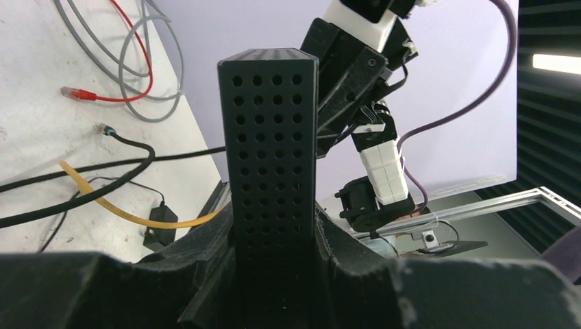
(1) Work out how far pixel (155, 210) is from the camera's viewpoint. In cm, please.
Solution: 53.9 centimeters
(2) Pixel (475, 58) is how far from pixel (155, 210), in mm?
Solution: 911 millimeters
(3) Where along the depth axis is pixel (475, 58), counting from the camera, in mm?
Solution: 829 millimeters
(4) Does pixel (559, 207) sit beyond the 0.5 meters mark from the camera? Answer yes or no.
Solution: yes
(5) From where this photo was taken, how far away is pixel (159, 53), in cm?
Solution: 72.9 centimeters
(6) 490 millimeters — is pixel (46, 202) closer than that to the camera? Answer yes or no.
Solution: yes
